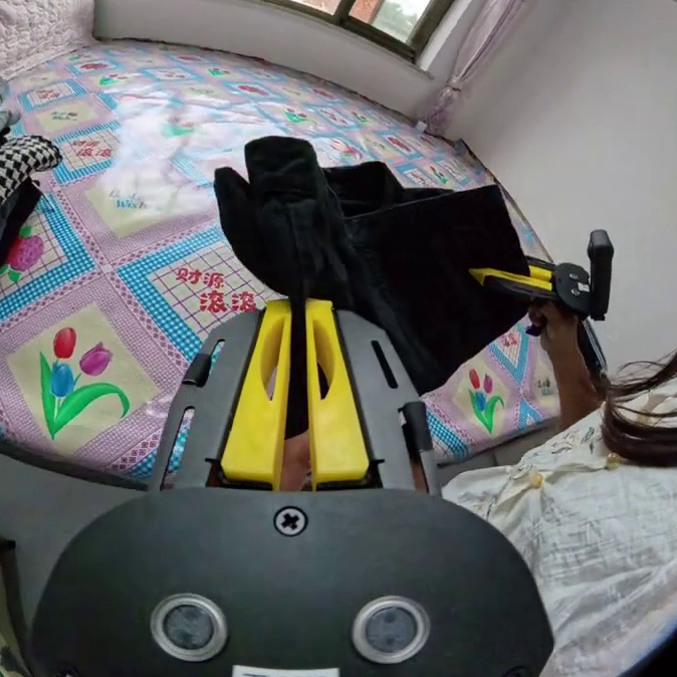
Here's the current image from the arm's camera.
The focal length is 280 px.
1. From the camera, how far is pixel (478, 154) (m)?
That's 1.894 meters.
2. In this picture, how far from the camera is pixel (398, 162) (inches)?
45.4 inches or so.
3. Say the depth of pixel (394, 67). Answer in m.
Estimated at 1.413 meters.
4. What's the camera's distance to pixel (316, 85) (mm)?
It's roughly 1319 millimeters from the lens.
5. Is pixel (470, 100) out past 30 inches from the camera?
Yes.
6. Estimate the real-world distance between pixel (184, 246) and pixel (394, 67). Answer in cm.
I get 209.2 centimeters.
